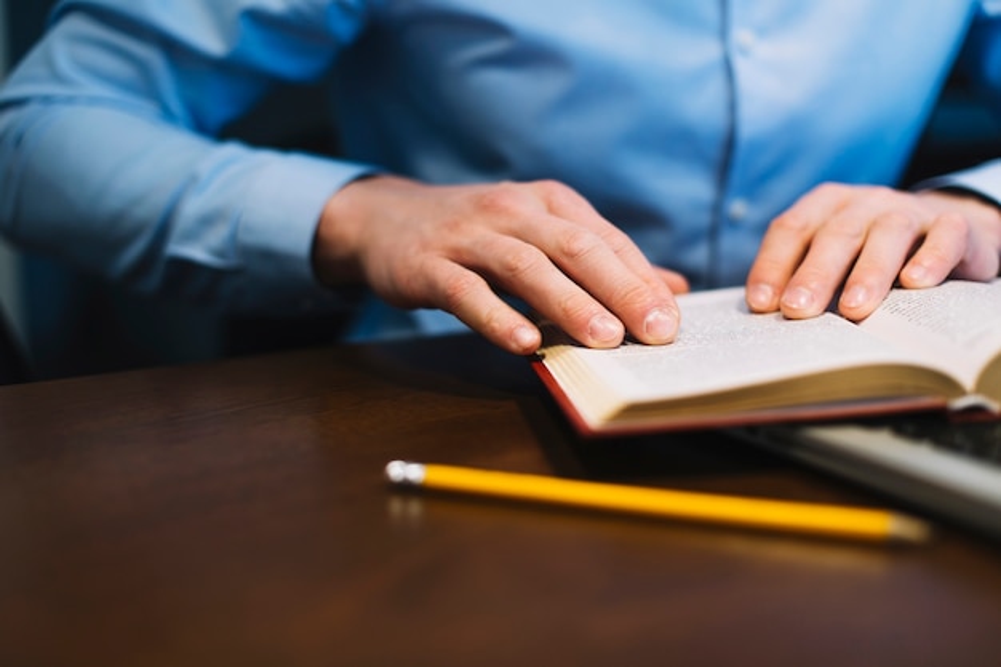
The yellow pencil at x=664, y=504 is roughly 0.7 cm across.
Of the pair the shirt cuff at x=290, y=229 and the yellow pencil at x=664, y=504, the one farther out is the shirt cuff.
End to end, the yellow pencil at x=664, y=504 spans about 17.0 cm.
